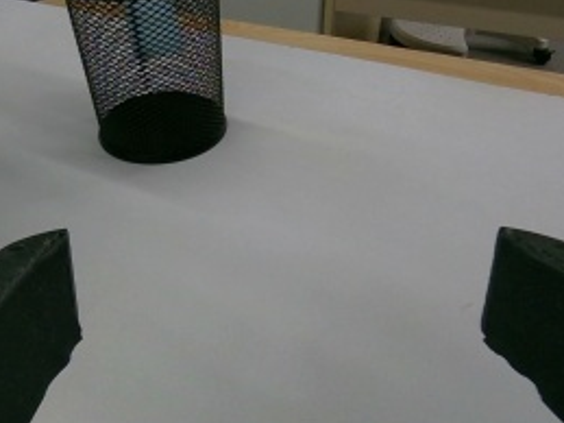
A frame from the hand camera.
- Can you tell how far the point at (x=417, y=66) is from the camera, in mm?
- 431 mm
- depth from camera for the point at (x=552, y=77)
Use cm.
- 40.8 cm
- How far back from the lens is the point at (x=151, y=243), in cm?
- 22.4 cm
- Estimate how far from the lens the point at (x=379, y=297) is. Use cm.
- 20.2 cm
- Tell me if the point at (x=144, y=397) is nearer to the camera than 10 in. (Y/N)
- Y
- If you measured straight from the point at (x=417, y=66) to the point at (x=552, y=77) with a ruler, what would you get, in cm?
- 10.6 cm
